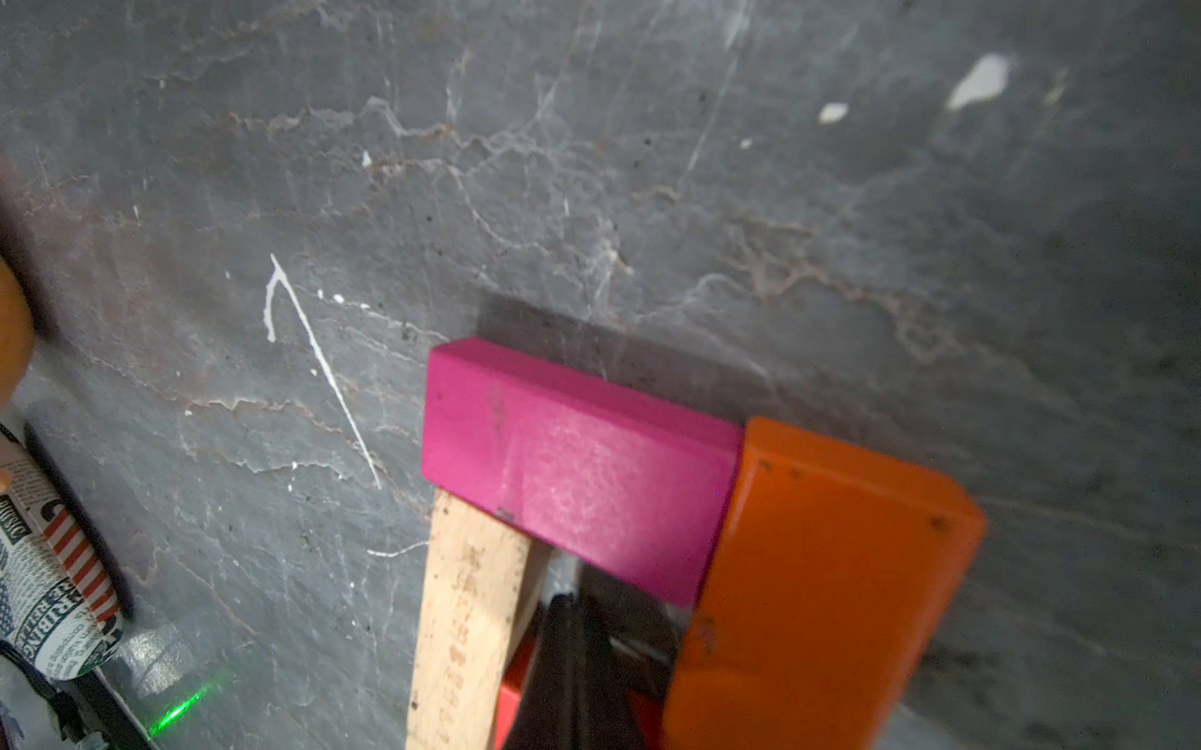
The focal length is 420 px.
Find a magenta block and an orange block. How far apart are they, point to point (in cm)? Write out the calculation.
Magenta block: at (570, 467), depth ≈ 7.4 cm
Orange block: at (827, 585), depth ≈ 6.0 cm
Difference across the image ≈ 3.9 cm
Depth difference = 7.4 − 6.0 = 1.4 cm
Straight-line distance = √(difference across the image² + depth difference²) = √(3.9² + 1.4²) = 4.1 cm
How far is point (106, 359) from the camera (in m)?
0.18
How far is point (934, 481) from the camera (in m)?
0.06
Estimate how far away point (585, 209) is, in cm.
7.9
